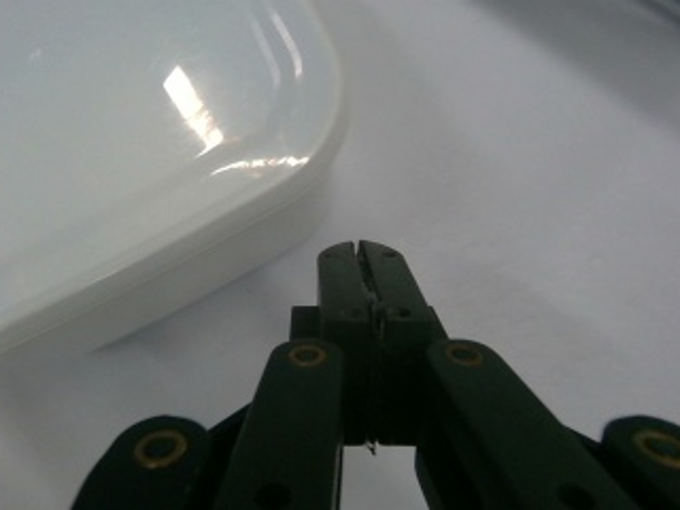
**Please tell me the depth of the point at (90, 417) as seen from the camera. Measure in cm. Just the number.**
14.3

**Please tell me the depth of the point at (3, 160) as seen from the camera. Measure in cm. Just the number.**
16.4

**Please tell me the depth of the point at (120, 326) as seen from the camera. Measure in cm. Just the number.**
15.0

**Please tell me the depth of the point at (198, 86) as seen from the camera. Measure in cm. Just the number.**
17.3

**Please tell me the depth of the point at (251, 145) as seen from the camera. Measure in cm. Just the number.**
16.8

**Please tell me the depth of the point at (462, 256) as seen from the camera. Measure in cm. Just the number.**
15.6

